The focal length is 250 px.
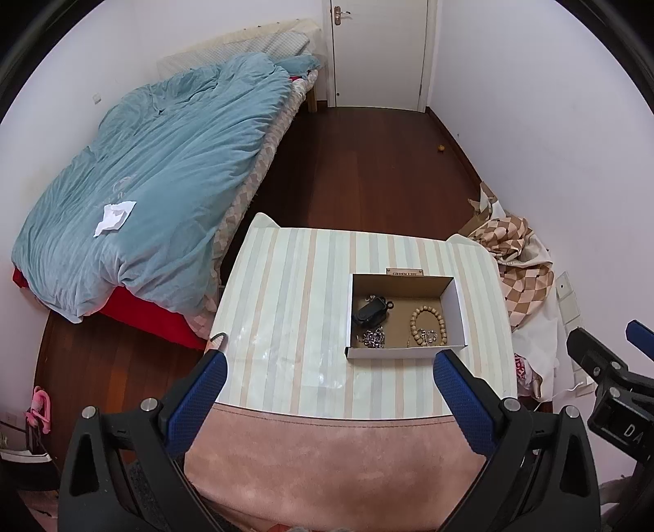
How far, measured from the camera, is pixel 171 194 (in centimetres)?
42.7

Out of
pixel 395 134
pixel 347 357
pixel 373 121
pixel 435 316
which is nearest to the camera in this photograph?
pixel 347 357

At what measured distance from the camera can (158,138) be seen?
0.72m

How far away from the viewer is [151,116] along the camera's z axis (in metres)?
1.08

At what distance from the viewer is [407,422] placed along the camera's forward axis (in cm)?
33.4

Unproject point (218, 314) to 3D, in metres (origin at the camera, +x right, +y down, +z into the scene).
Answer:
(-0.214, 0.070, 0.448)

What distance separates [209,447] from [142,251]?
1.202ft

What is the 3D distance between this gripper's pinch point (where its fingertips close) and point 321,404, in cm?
28.0

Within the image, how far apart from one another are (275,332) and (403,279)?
0.24 meters

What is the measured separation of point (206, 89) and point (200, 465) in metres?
1.89

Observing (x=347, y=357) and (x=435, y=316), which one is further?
(x=435, y=316)

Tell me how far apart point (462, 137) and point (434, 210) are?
0.76 metres

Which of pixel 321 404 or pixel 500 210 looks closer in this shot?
pixel 321 404

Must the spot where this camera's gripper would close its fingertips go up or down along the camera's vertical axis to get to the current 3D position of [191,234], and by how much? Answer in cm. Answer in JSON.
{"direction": "up", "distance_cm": 12.0}

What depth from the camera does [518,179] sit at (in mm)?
862

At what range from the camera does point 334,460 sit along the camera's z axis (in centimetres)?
30.8

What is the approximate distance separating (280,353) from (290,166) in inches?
52.75

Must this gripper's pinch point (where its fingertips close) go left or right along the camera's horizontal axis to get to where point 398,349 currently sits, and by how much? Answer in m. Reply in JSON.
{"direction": "right", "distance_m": 0.096}

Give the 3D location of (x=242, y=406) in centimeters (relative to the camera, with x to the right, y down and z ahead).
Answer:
(-14.2, 21.0, 35.5)

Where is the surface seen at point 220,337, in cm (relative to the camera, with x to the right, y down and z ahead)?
(-19.8, 10.9, 42.1)

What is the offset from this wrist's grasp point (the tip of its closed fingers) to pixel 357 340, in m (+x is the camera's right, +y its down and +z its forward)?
(0.047, 0.070, 0.280)

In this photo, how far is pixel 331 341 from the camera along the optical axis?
412 mm

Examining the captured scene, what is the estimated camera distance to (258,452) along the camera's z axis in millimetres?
314

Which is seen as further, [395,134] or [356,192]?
[395,134]

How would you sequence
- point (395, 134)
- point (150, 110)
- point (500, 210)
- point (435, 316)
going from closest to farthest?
point (435, 316), point (500, 210), point (150, 110), point (395, 134)

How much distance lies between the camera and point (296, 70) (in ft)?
4.11

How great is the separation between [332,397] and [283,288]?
21.9 cm
